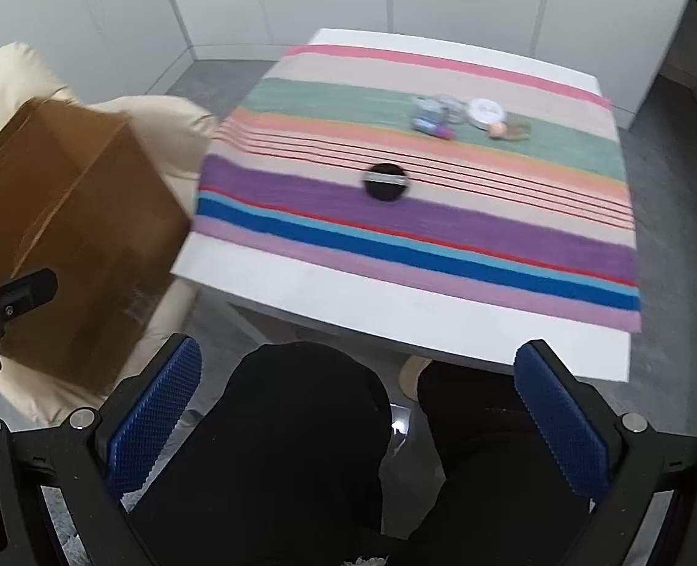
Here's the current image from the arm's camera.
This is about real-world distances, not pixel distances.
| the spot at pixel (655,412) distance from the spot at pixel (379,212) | 0.870 meters |
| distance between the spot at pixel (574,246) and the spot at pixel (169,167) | 0.585 meters |
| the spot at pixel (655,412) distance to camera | 0.664 meters |
